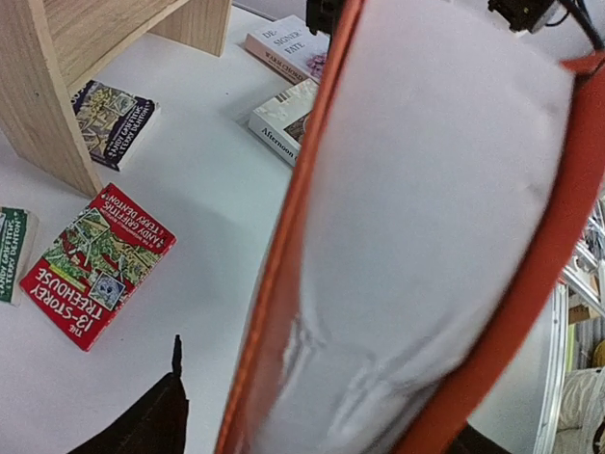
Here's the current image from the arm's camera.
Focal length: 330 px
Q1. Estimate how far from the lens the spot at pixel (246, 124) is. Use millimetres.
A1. 548mm

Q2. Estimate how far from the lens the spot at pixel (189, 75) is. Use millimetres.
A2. 558mm

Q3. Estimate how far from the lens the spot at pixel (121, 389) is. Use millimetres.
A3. 331mm

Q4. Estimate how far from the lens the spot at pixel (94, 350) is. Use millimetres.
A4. 339mm

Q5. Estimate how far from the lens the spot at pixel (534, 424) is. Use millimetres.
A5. 476mm

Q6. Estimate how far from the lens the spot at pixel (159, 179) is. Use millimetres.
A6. 458mm

